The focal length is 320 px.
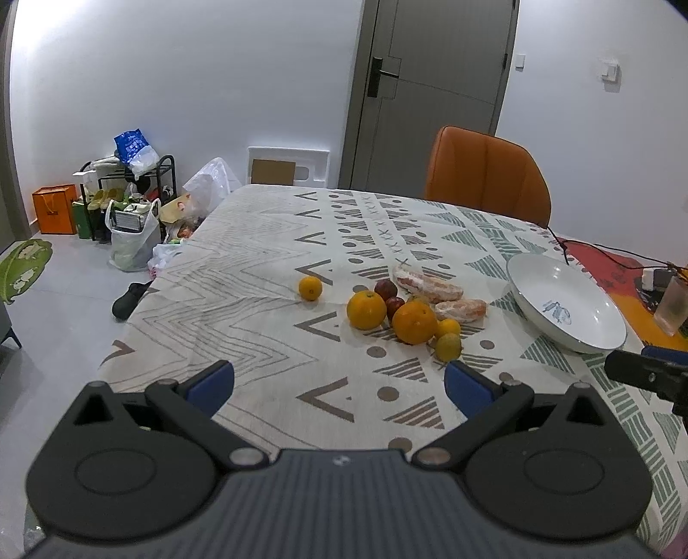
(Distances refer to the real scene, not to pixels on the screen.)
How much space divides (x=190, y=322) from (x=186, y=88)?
5.709 feet

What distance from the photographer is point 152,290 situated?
0.306 metres

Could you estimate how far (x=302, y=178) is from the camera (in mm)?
1737

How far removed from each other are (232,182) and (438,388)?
1.623 meters

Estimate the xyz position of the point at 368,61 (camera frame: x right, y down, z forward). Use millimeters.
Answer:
(147, -1197, 1386)

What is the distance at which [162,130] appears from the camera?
4.925ft

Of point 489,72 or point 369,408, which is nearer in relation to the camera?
point 369,408

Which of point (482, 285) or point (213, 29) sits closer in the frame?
point (482, 285)

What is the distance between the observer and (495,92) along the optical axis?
1472mm

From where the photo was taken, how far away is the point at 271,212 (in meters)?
0.499

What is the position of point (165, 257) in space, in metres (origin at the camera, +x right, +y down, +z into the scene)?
(-0.847, -0.141, 1.379)

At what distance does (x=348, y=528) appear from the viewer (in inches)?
1.60

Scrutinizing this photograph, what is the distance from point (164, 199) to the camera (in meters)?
1.614

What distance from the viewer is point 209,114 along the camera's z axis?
1.493 metres

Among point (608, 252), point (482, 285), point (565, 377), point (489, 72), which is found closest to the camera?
point (565, 377)

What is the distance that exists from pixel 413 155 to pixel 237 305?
1686 mm

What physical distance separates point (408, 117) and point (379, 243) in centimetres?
146.7

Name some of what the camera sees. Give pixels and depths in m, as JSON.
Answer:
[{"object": "greenish-yellow citrus", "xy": [448, 346], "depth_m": 0.280}, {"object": "small orange", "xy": [310, 288], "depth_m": 0.327}]
